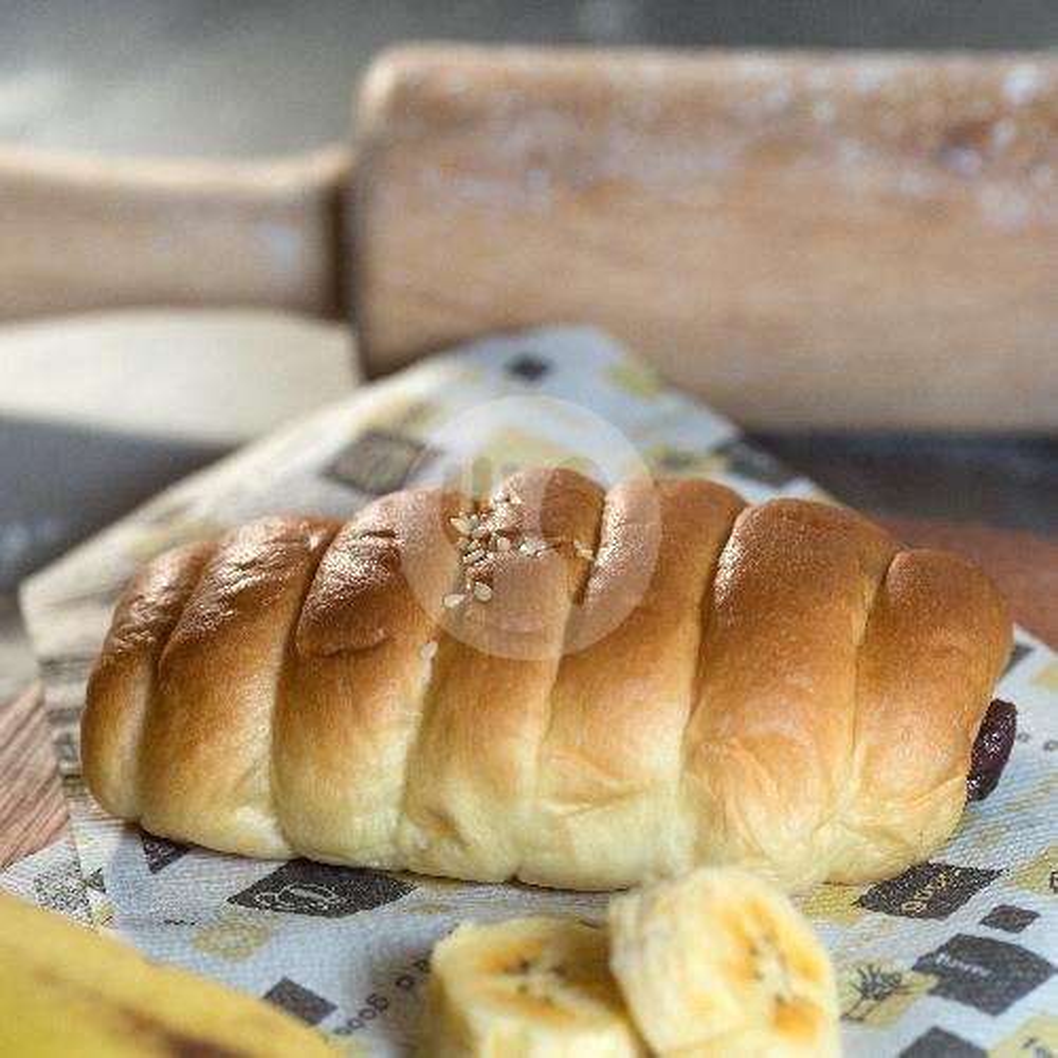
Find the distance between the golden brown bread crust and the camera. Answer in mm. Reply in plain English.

Maybe 455 millimeters.

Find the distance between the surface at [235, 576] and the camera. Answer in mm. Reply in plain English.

Maybe 479 millimeters.

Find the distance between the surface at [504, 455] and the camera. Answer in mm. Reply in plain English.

Maybe 564 millimeters.

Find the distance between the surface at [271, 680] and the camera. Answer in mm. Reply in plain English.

Maybe 467 millimeters.

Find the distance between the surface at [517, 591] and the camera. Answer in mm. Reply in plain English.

Maybe 462 millimeters.

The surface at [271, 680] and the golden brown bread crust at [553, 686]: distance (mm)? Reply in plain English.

I'd say 44 millimeters.

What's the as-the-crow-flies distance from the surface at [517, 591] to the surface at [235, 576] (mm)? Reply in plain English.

Approximately 47 millimeters.

